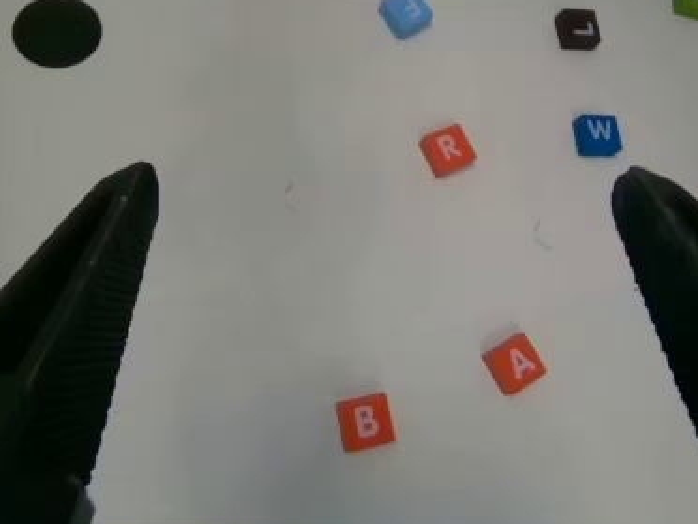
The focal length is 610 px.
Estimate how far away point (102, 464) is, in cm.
34.2
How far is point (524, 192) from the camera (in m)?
0.451
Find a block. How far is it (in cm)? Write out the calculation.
Location: (364, 414)
Edge pixels: (360, 398), (371, 448)
Span in the image = √((371 - 360)² + (448 - 398)²) = 51 px
Physical span ≈ 2.9 cm
Distance from the camera = focal length · physical span / span in the image = 610 · 2.9 / 51 = 34.7 cm
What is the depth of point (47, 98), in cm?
40.4
